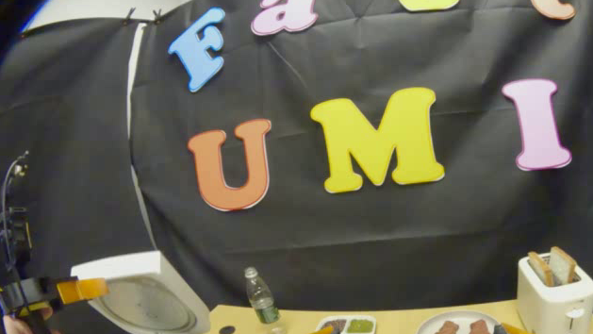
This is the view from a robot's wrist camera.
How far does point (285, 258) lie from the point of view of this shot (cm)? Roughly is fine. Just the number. 96
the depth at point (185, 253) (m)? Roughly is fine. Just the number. 1.10
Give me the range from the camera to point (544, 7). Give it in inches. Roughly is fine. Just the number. 25
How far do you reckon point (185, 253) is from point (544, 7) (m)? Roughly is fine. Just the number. 1.65
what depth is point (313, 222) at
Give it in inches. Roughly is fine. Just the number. 36
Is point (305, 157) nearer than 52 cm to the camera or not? no
